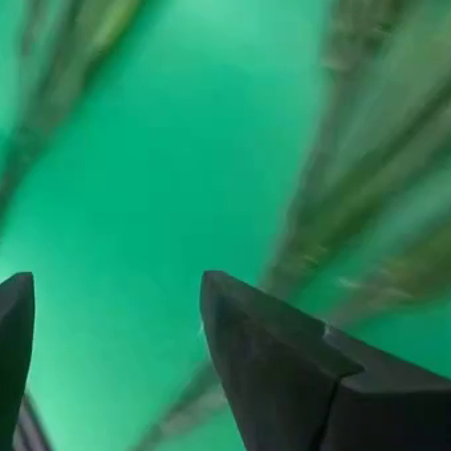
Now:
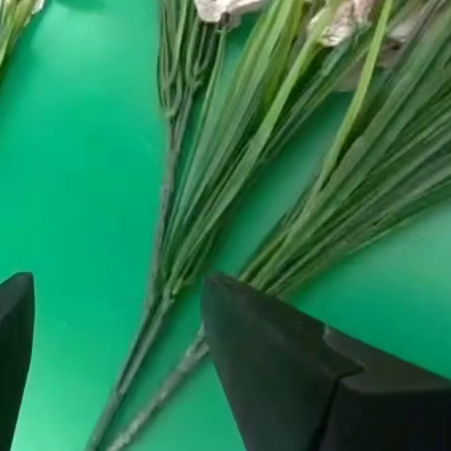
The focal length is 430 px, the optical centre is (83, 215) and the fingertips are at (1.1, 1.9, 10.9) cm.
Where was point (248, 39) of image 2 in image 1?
out of view
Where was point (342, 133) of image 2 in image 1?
out of view
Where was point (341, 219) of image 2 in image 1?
out of view
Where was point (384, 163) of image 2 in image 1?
out of view
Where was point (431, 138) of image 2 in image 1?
out of view
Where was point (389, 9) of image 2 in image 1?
out of view
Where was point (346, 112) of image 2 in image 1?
out of view
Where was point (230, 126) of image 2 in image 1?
[413, 91]
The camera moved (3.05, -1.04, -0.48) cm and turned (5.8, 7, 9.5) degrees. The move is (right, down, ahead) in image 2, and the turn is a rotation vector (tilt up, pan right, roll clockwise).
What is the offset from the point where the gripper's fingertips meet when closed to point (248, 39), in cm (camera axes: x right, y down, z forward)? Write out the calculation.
Match in image 1: out of view, so can't triangulate
Estimated depth ~ 17.4 cm
Right of the camera = (x - centre x) * depth / focal length = (248 - 83) * 17.4 / 430 = 6.7 cm
Down from the camera = (y - centre y) * depth / focal length = (39 - 215) * 17.4 / 430 = -7.1 cm
From the fingertips = (right, down, depth) - fingertips = (6.7, -7.1, 17.4) - (1.1, 1.9, 10.9) = (5.6, -9.0, 6.5) cm
If I closed now, would that point be between the fingertips? no
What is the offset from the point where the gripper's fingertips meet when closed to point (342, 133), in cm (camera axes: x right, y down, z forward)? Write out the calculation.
Match in image 1: out of view, so can't triangulate
Estimated depth ~ 14.1 cm
Right of the camera = (x - centre x) * depth / focal length = (342 - 83) * 14.1 / 430 = 8.5 cm
Down from the camera = (y - centre y) * depth / focal length = (133 - 215) * 14.1 / 430 = -2.7 cm
From the fingertips = (right, down, depth) - fingertips = (8.5, -2.7, 14.1) - (1.1, 1.9, 10.9) = (7.4, -4.6, 3.2) cm
If I closed now, would that point be between the fingertips? no
